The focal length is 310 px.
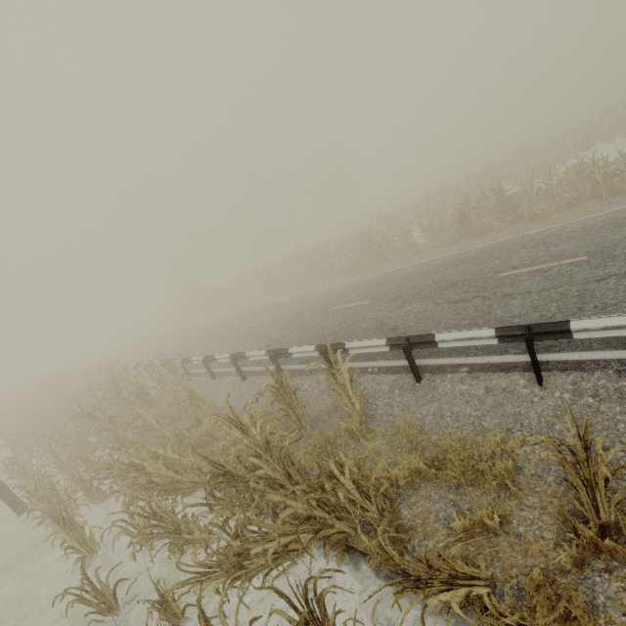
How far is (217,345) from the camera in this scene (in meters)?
15.3

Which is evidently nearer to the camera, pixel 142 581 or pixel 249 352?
pixel 142 581

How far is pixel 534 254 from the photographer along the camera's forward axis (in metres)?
8.46

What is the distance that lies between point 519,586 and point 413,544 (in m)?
1.07

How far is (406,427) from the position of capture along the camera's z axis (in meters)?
4.73

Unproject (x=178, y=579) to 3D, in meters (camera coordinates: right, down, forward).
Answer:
(-2.38, 4.72, 5.55)

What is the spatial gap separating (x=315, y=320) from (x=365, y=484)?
8.37 m

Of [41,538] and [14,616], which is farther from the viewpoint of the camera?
[41,538]

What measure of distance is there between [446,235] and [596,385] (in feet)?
36.1

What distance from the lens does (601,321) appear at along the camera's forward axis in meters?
4.20

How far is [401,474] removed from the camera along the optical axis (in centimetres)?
420

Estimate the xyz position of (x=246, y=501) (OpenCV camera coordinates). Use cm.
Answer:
(-99, 282, 469)

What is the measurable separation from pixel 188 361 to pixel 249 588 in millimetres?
9449

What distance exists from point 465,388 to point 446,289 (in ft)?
13.9

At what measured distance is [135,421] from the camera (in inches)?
321

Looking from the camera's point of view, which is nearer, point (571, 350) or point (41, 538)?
point (571, 350)

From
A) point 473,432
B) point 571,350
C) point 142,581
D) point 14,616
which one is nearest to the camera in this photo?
point 473,432

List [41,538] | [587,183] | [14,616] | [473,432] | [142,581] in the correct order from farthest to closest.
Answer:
[587,183] → [41,538] → [14,616] → [142,581] → [473,432]

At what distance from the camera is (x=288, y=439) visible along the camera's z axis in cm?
363

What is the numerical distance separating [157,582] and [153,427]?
181 inches

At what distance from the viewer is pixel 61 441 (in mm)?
11344
